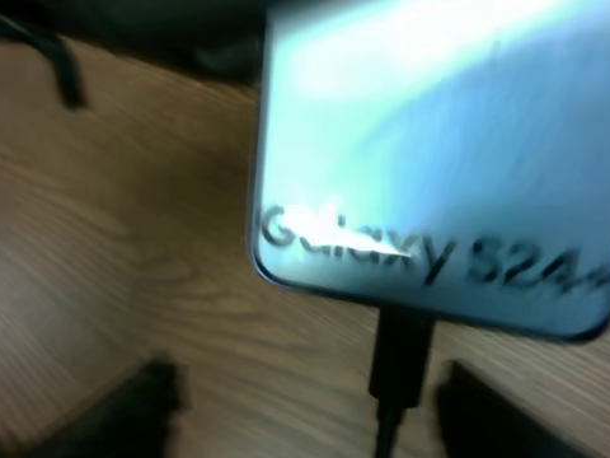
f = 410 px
To slide the phone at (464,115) toward the centre of the photo, which side of it should you push on, left or right?
right

With columns numbered from the right edge, is the column shift that would bring the phone to the centre negative or positive?
positive

